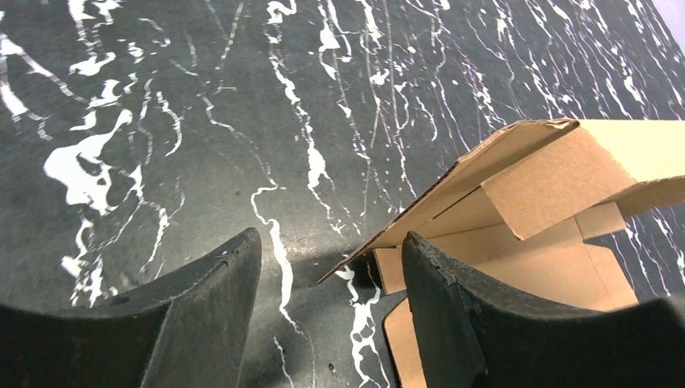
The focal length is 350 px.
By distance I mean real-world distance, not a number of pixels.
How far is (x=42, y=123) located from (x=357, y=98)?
0.613 feet

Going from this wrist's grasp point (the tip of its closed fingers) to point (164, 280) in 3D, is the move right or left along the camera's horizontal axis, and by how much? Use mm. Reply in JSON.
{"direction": "left", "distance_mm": 43}

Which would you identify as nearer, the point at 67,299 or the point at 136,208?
the point at 67,299

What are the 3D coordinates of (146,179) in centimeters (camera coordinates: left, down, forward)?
(9.9, -0.9, 18.1)

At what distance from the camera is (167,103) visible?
0.199 metres

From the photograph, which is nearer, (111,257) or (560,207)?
(560,207)

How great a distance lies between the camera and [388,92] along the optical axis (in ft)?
0.896

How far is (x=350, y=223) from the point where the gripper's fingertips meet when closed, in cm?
7.2

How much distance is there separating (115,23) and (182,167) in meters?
0.098

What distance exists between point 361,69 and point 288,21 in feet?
0.211

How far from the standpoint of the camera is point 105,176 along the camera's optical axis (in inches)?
6.84

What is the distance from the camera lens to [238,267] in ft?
0.383

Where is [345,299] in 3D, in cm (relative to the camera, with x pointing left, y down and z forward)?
(-0.5, 5.9, 20.3)

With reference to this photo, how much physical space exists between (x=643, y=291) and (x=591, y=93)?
0.752 feet

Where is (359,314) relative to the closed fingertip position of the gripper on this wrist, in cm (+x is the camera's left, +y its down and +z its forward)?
(-1.6, 5.0, 5.4)

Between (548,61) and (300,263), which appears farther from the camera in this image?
(548,61)

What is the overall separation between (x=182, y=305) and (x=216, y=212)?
0.120 metres

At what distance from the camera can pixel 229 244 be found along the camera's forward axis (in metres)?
0.126

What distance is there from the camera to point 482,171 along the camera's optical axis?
0.126 meters

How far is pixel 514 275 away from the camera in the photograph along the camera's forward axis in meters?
0.261

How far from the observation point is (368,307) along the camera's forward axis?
8.14 inches

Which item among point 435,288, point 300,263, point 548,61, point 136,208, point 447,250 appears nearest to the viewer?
point 435,288

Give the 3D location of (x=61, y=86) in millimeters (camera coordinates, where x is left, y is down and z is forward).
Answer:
(143, -58, 180)

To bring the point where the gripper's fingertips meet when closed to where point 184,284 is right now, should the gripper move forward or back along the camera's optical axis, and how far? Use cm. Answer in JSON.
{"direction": "back", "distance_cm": 6.1}

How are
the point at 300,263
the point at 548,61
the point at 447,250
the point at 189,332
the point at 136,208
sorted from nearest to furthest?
the point at 189,332, the point at 136,208, the point at 300,263, the point at 447,250, the point at 548,61

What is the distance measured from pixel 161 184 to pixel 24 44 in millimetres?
101

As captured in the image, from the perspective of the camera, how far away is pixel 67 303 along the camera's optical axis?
0.151 meters
